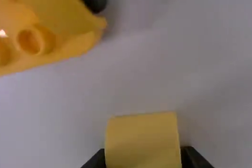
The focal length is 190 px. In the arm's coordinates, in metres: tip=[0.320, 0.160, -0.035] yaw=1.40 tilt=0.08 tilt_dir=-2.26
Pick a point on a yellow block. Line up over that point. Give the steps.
Yellow block: pixel (142, 140)
Going straight down, the gripper lands at: (147, 158)
Error right in the picture ≈ -0.001 m
Error up in the picture ≈ 0.021 m
Picture right, in the arm's axes = (cos(yaw), sin(yaw)) = (cos(1.40), sin(1.40)) = (0.170, 0.985)
Picture up, in the arm's axes = (-sin(yaw), cos(yaw)) = (-0.985, 0.170)
Move = error right × picture right + error up × picture up = -0.001 × (0.170, 0.985) + 0.021 × (-0.985, 0.170) = (-0.021, 0.003) m
Target = tip + move = (0.320, 0.160) + (-0.021, 0.003) = (0.299, 0.163) m
Distance to move = √((-0.021)² + 0.003²) = 0.021 m
Lined up already (within 0.02 m)? 0.021 ≥ 0.02, so no
